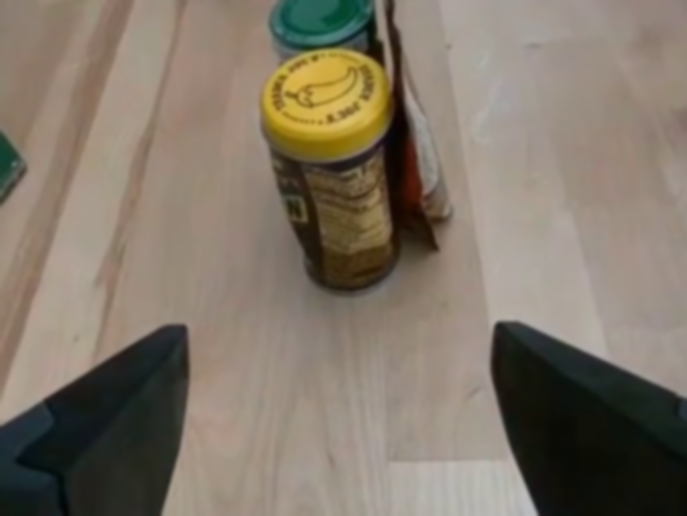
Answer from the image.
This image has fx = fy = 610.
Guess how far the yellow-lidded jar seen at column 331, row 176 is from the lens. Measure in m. about 0.223 metres
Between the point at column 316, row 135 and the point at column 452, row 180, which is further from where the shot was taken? the point at column 452, row 180
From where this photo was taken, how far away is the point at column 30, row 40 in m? about 0.452 metres
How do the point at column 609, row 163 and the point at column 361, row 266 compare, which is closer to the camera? the point at column 361, row 266
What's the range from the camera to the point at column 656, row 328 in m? about 0.269 metres
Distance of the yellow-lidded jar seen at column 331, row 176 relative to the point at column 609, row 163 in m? about 0.171 metres
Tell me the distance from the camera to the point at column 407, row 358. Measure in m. about 0.273 metres
